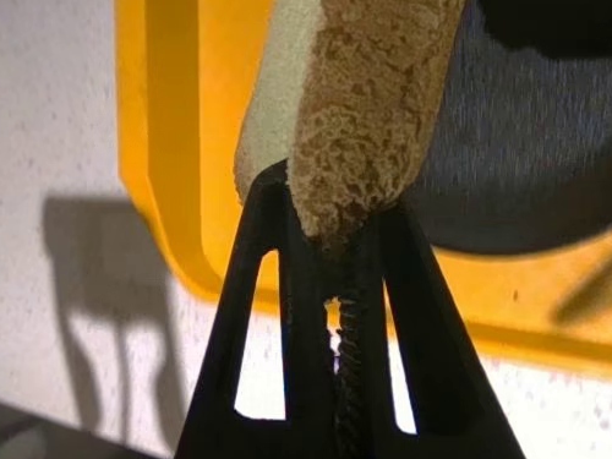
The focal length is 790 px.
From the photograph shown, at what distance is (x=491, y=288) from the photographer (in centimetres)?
34.7

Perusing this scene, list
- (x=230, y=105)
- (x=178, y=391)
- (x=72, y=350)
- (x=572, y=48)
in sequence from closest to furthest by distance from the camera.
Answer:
(x=572, y=48) < (x=230, y=105) < (x=178, y=391) < (x=72, y=350)

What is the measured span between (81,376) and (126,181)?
16.4cm

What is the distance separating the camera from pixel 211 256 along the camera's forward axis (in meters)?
0.441

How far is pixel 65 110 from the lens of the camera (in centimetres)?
50.6

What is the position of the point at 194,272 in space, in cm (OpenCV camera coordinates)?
(-6.4, 2.4, 43.9)

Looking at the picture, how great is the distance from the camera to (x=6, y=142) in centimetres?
55.0

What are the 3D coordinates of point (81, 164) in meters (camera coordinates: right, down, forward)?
(-0.147, -0.042, 0.502)

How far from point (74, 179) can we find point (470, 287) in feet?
0.922

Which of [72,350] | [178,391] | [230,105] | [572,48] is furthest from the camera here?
[72,350]

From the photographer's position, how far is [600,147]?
30.6cm

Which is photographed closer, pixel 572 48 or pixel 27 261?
pixel 572 48

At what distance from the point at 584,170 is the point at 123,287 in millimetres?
295

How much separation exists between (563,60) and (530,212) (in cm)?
6.0

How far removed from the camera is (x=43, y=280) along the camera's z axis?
0.542m

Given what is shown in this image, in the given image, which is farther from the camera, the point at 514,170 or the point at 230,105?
the point at 230,105

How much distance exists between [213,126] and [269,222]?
12.72 inches

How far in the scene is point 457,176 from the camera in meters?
0.342

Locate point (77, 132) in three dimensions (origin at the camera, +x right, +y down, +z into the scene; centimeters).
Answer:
(-15.0, -6.3, 50.2)

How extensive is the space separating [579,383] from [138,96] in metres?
0.261

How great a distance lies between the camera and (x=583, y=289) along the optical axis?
32.4cm

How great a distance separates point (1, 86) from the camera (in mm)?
544

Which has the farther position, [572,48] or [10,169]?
[10,169]
